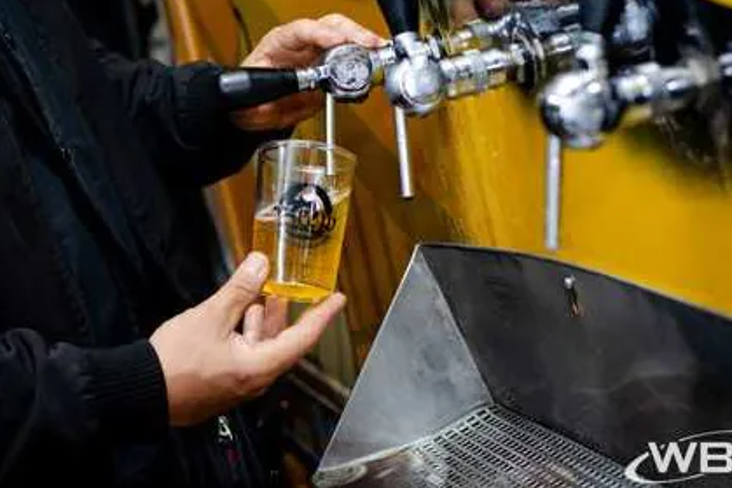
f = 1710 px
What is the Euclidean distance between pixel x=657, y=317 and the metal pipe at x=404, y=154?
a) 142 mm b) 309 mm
b)
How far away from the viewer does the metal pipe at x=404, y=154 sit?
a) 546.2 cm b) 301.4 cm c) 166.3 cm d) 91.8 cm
c)
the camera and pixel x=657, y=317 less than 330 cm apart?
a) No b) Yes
b)
